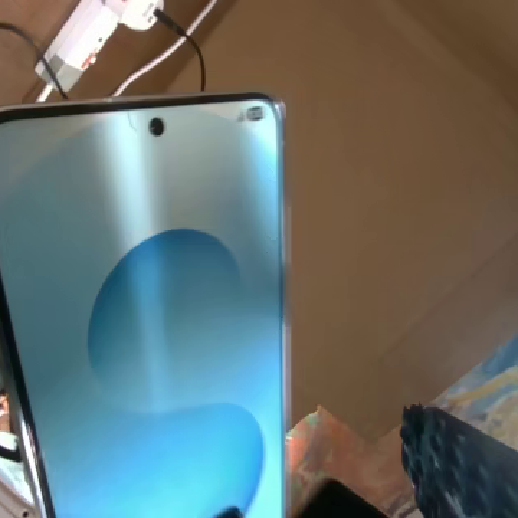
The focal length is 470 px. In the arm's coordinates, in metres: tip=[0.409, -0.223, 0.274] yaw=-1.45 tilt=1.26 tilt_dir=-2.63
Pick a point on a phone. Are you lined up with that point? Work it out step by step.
Phone: at (128, 220)
Where the gripper would land if lowered vertically: (44, 297)
Offset right in the image ≈ 0.024 m
Offset up in the image ≈ -0.007 m (as if seen from straight overhead; perspective puts the point's pixel above the landing spot)
Image right, in the arm's axes = (cos(yaw), sin(yaw)) = (cos(-1.45), sin(-1.45)) = (0.121, -0.993)
Image up, in the arm's axes = (-sin(yaw), cos(yaw)) = (0.993, 0.121)
Move = offset right * image right + offset up * image up = 0.024 * (0.121, -0.993) + (-0.007) * (0.993, 0.121) = (-0.004, -0.025) m
Target = tip + move = (0.409, -0.223) + (-0.004, -0.025) = (0.405, -0.248) m
Distance to move = sqrt((-0.004)^2 + (-0.025)^2) = 0.025 m
Lined up (within 0.02 m)? 0.025 >= 0.02, so no
